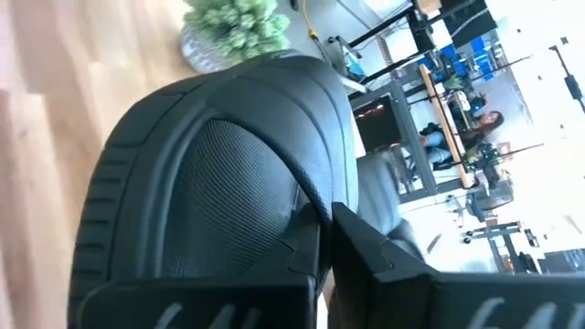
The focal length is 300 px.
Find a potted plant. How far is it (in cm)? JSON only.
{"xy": [234, 28], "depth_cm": 36.9}
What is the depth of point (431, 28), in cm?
285.6
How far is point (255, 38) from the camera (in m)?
0.39
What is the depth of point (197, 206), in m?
0.09
